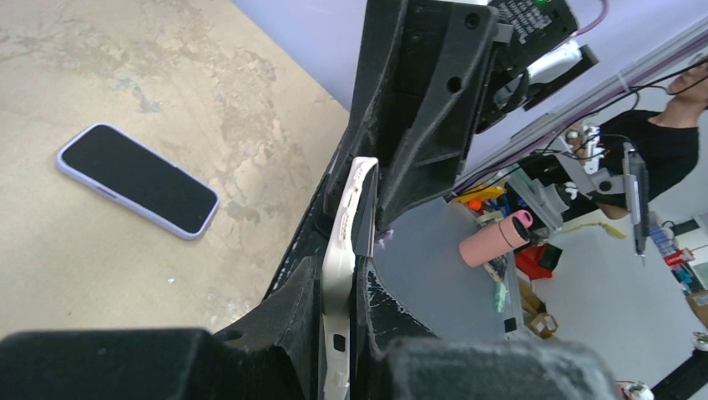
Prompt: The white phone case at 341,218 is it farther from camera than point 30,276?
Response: No

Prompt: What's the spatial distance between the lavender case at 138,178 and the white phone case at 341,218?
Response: 33.1 centimetres

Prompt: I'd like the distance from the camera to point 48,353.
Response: 3.3 centimetres

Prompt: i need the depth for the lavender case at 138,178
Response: 37.8 centimetres

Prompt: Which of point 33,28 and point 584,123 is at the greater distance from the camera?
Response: Point 584,123

